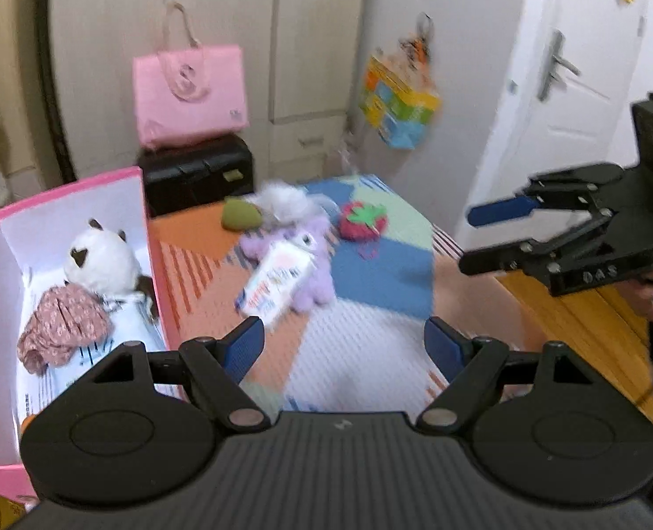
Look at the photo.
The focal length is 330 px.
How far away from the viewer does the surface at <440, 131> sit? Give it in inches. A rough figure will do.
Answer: 34in
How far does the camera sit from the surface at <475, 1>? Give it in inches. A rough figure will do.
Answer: 23in
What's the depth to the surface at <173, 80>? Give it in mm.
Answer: 722mm
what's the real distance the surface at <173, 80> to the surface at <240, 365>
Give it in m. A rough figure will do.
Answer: 0.89m
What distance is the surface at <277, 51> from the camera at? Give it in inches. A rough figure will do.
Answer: 36in
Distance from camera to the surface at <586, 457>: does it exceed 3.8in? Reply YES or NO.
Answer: NO
